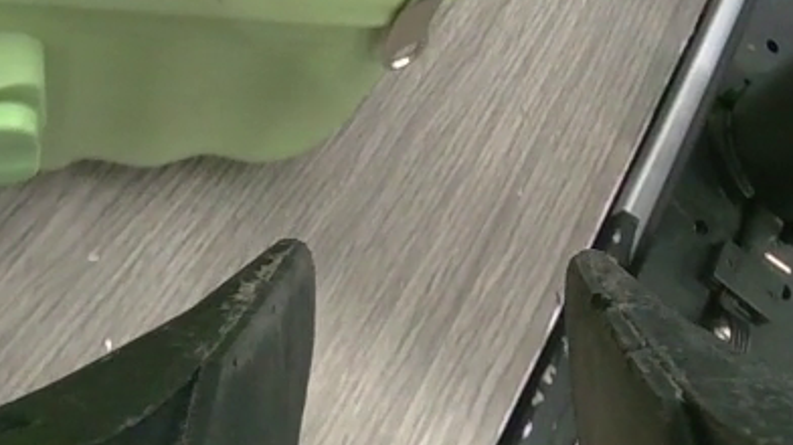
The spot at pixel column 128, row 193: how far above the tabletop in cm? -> Its height is 0.0 centimeters.
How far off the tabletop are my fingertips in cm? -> I'd estimate 10.7 centimeters.
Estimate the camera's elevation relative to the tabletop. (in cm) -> It's 24.0 centimeters up.
